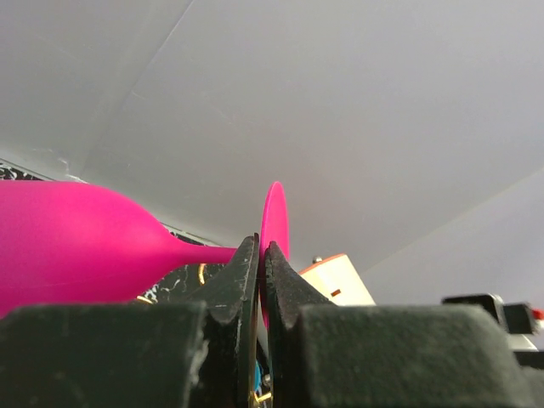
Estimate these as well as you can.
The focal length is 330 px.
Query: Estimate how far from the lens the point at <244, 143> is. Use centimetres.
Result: About 65.1 cm.
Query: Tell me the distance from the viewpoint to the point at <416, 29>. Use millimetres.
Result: About 525 mm.
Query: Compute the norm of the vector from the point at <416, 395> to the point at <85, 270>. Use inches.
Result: About 6.4 in.
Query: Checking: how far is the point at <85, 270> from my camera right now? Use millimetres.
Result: About 157 mm.
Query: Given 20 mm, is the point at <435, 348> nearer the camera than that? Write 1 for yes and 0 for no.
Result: 0
